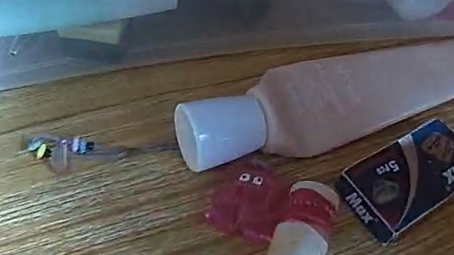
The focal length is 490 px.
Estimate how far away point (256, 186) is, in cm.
14.6
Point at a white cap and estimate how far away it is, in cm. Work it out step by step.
Pixel: (217, 132)
Edges: (213, 98), (229, 161)
Span in the image = √((229 − 213)² + (161 − 98)²) = 65 px
True span ≈ 2.0 cm
Depth = focal length × true span ÷ span in the image = 490 × 2.0 ÷ 65 = 15.1 cm
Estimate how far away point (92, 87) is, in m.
0.175
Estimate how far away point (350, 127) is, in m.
0.162
